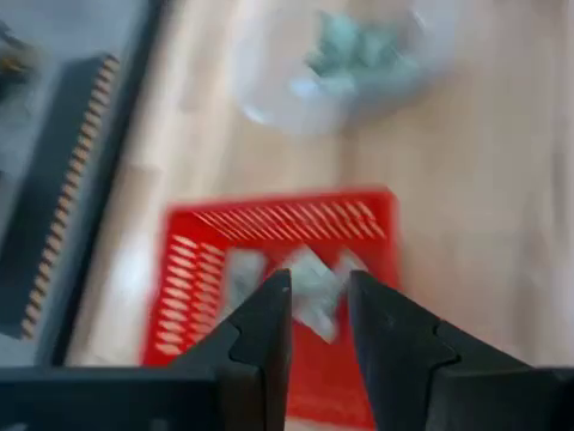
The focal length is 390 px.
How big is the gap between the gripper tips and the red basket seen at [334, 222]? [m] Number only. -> 0.123
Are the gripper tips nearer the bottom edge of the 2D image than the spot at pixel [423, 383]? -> no
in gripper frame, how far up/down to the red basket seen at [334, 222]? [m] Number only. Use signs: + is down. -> 0.024
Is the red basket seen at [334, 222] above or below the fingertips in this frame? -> above
